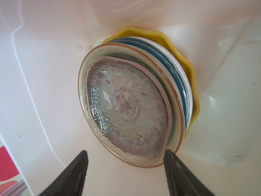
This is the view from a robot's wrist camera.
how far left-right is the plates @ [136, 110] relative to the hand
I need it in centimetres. From here, 1.8 cm to the right.
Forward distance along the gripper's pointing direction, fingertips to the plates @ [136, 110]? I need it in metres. About 0.077 m along the axis.
